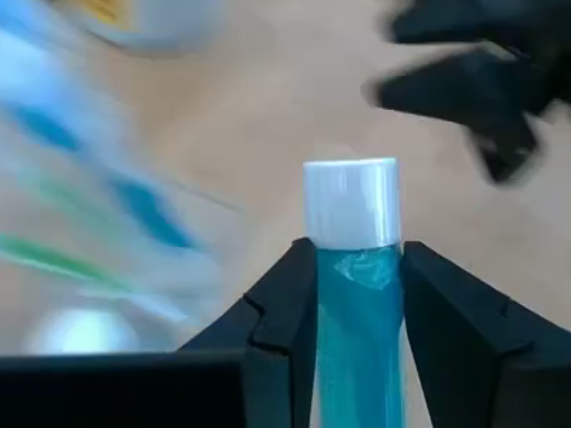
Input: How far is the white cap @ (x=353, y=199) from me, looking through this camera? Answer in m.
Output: It's 0.101 m away.
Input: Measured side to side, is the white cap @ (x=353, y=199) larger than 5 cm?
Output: No
